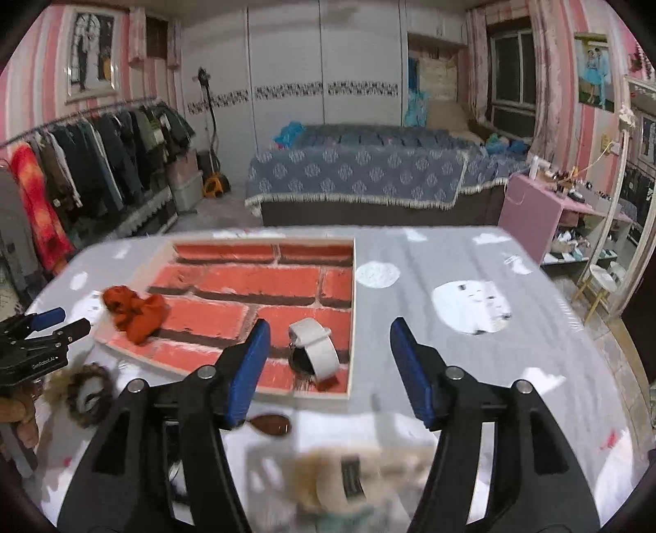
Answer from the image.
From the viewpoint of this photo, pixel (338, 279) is 0.34 metres away.
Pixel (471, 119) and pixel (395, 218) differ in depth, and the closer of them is pixel (395, 218).
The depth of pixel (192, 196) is 2.61 metres.
